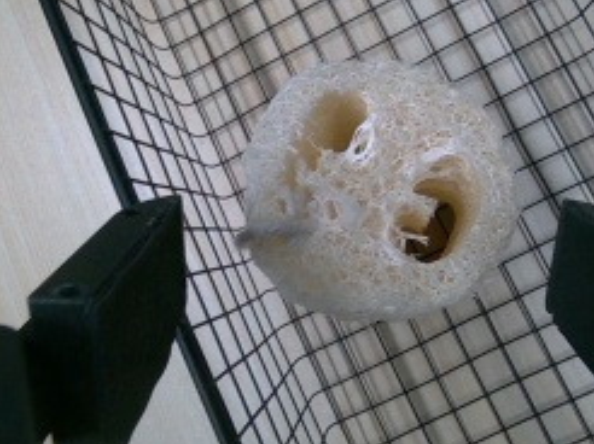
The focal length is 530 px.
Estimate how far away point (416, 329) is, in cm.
18.8
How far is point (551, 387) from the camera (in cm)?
18.0
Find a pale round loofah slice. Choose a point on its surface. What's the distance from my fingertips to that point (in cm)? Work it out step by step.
Where the fingertips would meet: pixel (356, 228), depth ≈ 11.2 cm
Pale round loofah slice: pixel (377, 208), depth ≈ 11.2 cm
Forward = object depth - fingertip depth = 11.2 - 11.2 = 0.0 cm
Right of the fingertips ≈ 0.5 cm
Down from the fingertips ≈ -0.4 cm
Total distance = √(forward² + right² + down²) = √(0.0² + 0.5² + (-0.4)²) = 0.6 cm
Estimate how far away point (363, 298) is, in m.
0.108
